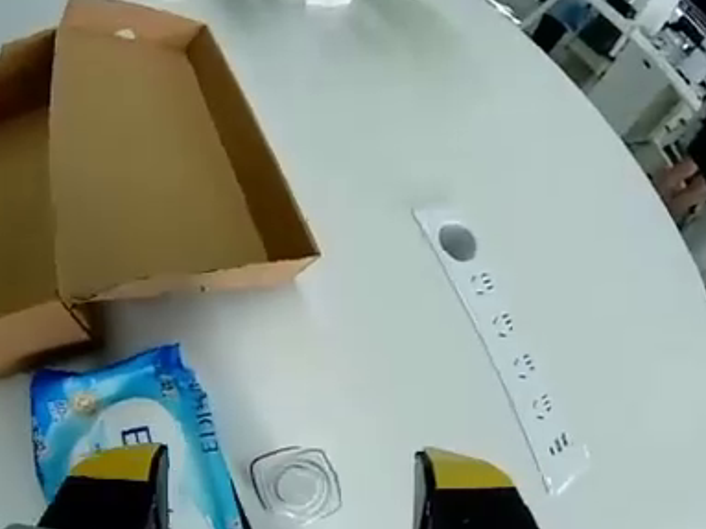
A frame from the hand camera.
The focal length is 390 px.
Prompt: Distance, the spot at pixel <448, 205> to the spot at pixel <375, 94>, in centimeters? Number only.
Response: 16.4

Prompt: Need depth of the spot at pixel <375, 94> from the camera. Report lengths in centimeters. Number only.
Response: 43.0

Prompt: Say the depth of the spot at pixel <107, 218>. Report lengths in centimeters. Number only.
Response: 19.1

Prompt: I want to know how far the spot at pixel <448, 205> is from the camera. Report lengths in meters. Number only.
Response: 0.379

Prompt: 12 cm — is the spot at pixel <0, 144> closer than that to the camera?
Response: no

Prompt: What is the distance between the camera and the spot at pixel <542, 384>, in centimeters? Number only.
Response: 32.1

